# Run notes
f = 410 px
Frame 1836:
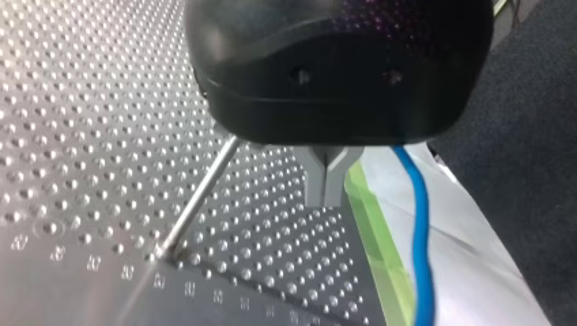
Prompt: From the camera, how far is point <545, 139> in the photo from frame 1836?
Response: 28.0 in

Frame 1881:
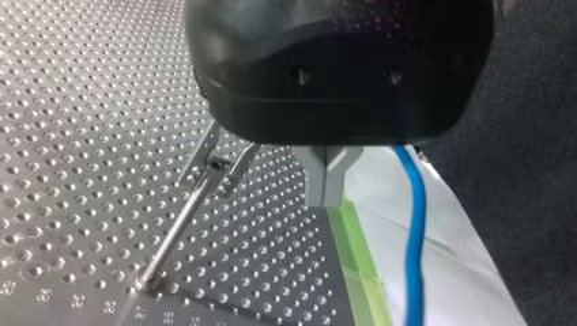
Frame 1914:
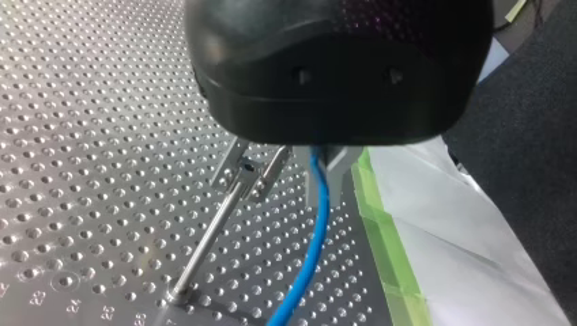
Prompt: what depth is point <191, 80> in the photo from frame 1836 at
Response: 18.4 in

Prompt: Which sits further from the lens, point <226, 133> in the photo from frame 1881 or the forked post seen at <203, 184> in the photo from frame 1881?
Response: point <226, 133> in the photo from frame 1881

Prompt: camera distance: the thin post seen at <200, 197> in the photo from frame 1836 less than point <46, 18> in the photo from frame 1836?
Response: yes

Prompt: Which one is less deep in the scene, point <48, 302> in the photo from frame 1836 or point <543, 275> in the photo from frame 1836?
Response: point <48, 302> in the photo from frame 1836

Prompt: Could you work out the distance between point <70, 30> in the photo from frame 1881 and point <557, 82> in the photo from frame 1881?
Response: 29.1 in

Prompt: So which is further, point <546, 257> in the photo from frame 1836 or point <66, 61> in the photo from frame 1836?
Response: point <546, 257> in the photo from frame 1836

